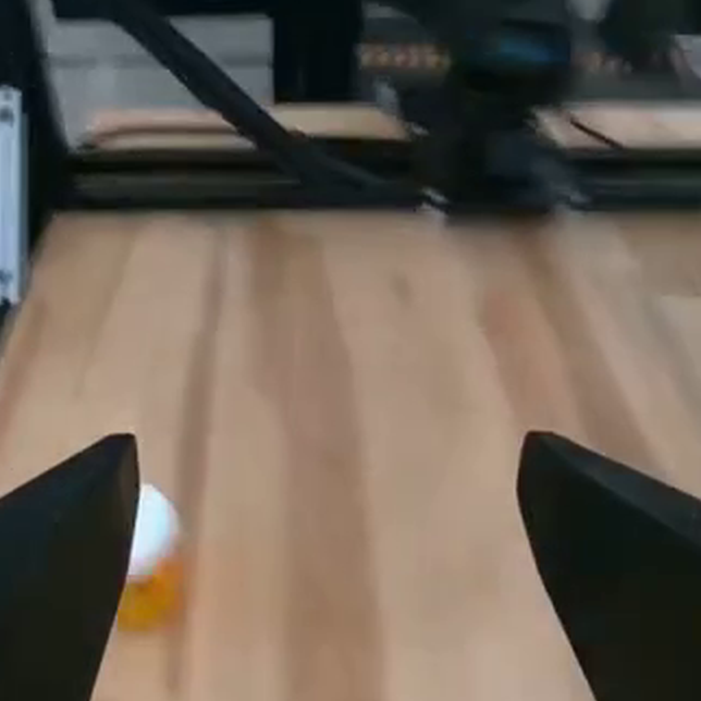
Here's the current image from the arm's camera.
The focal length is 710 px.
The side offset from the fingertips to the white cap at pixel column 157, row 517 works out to 0.056 m to the left.
